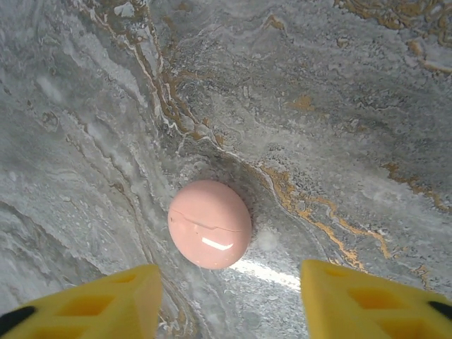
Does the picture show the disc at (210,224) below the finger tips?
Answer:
no
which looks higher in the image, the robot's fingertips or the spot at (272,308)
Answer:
the robot's fingertips
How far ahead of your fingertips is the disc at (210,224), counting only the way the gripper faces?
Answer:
44 mm
